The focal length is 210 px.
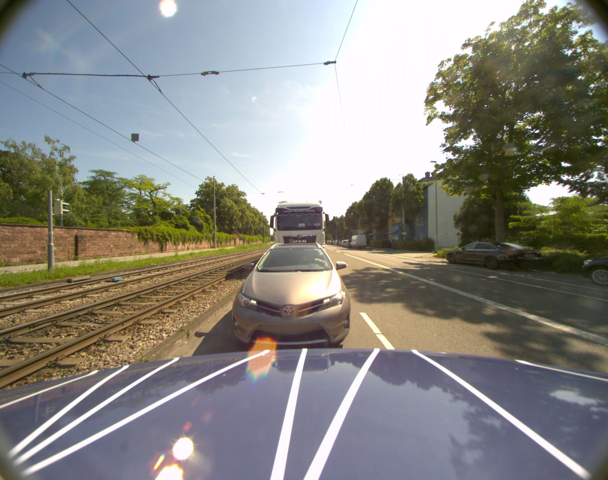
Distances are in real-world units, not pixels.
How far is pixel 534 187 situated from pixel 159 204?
4951 cm

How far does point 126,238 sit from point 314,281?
65.6ft

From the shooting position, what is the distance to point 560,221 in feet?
48.0

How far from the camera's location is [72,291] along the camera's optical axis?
23.4 feet

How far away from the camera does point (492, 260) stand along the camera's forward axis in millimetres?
11130

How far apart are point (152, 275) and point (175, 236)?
47.2 ft

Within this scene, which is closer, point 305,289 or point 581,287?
point 305,289

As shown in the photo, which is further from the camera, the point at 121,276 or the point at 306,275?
the point at 121,276

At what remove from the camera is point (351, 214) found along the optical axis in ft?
202

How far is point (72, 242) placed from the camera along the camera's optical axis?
13.3 m

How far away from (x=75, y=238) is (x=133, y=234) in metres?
4.52

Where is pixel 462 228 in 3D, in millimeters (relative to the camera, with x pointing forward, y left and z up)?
(21746, -16067, 1395)

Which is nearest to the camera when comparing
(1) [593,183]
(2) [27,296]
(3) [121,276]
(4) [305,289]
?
(4) [305,289]

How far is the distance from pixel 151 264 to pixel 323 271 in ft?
40.0

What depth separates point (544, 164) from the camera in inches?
503

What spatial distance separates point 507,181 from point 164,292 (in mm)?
17997

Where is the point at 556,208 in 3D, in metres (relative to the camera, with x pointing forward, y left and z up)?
(14.91, -17.56, 2.35)

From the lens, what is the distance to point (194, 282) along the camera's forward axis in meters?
8.80

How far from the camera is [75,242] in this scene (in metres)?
13.4

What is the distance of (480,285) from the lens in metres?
7.43

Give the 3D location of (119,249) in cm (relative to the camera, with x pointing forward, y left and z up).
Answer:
(1655, 1441, -53)

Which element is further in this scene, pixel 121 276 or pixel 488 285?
pixel 121 276

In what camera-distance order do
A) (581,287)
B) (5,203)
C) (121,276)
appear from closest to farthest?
(581,287) → (121,276) → (5,203)
